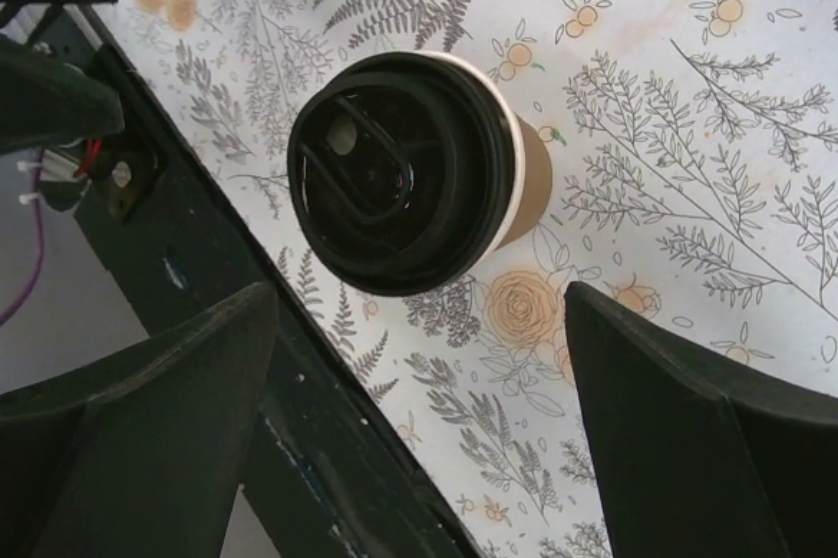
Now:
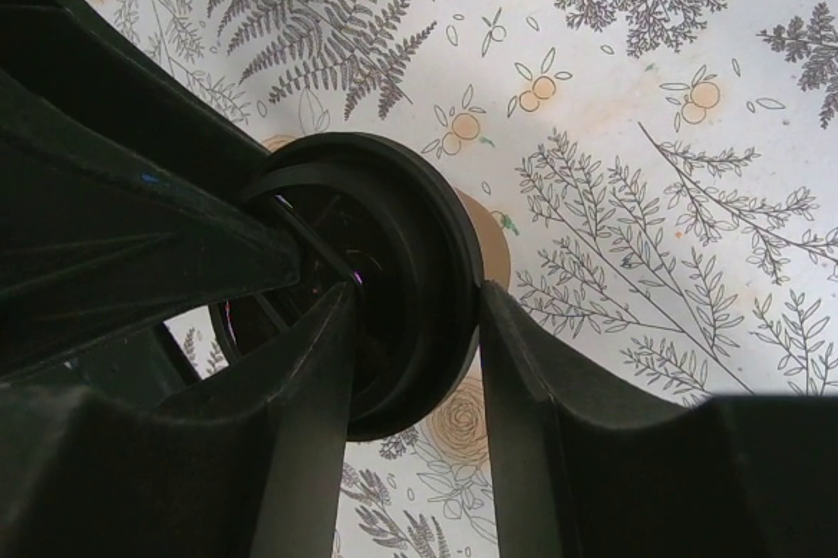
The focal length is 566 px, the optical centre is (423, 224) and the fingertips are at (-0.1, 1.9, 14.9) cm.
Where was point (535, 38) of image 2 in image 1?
out of view
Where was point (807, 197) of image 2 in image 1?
[822, 92]
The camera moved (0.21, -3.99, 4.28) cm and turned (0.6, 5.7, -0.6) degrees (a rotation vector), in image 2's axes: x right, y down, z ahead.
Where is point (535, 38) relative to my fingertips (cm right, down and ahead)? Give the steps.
In image 1: out of view, so can't triangulate
Depth by eye ≈ 23.4 cm
Right of the camera = (x − centre x) × depth / focal length = (535 − 423) × 23.4 / 566 = 4.6 cm
Down from the camera = (y − centre y) × depth / focal length = (38 − 224) × 23.4 / 566 = -7.7 cm
Offset = (right, down, depth) − fingertips = (4.6, -7.7, 23.4) − (-0.1, 1.9, 14.9) = (4.7, -9.6, 8.5) cm
Is that point where the fingertips would close? no
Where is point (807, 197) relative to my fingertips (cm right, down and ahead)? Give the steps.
In image 1: (822, 92)
Lens distortion: small
Without the rotation = (822, 92) rotated by (-0.6, -5.7, 0.6) degrees = (743, 110)
Shift in y = 110 − 197 = -87 px
Pixels from centre = 110 − 224 = -114 px
Depth = (focal length × move down − pixels from centre × move ahead) / shift = (566 × (-3.99) − (-114) × 4.28) / (-87) = (-2258.34 − (-487.92)) / (-87) = -1770.42 / (-87) = 20.3 cm
Right of the camera = (x − centre x) × depth / focal length = (807 − 423) × 20.3 / 566 = 13.8 cm
Down from the camera = (y − centre y) × depth / focal length = (197 − 224) × 20.3 / 566 = -1.0 cm
Offset = (right, down, depth) − fingertips = (13.8, -1.0, 20.3) − (-0.1, 1.9, 14.9) = (13.9, -2.9, 5.4) cm
Is that point where the fingertips would close? no
